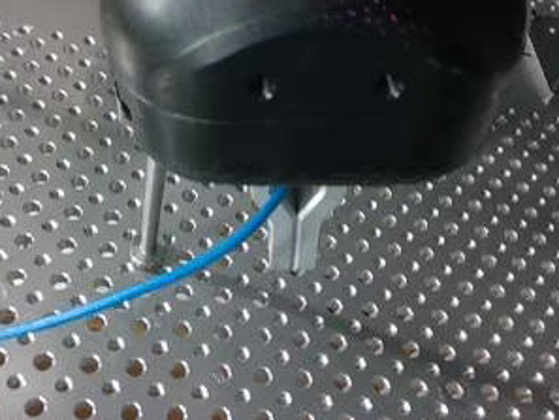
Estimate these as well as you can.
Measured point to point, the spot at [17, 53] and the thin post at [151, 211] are 0.17 m apart.
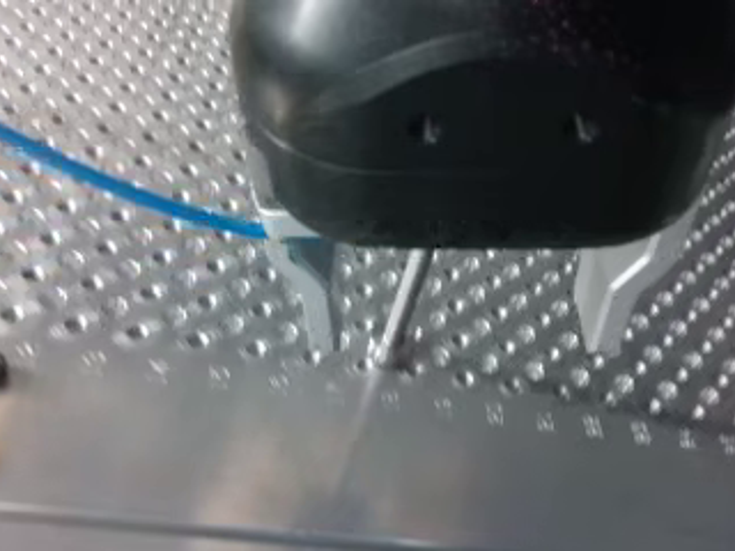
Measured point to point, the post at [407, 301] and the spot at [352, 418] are 0.05 m apart.
